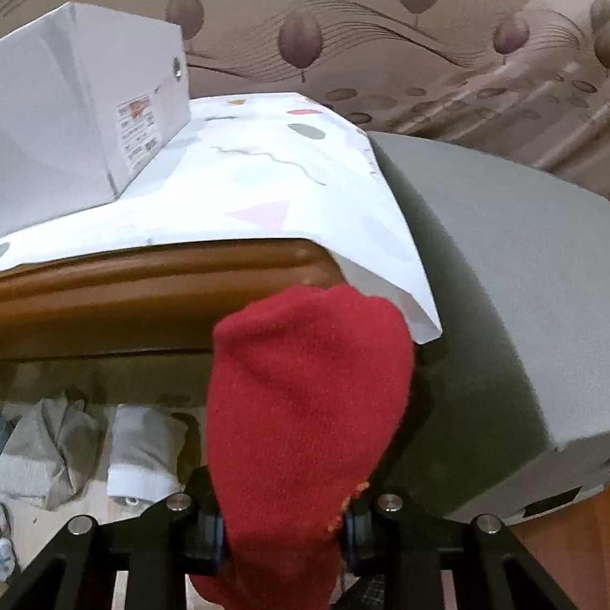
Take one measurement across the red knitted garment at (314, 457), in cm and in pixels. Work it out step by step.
Real size: about 4.5 cm
Edge pixels: (204, 447), (378, 464)
Size in pixels = sqrt((378 - 204)^2 + (464 - 447)^2) = 175 px
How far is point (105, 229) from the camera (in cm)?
11.8
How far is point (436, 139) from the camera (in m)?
0.341
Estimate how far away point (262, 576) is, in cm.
7.6
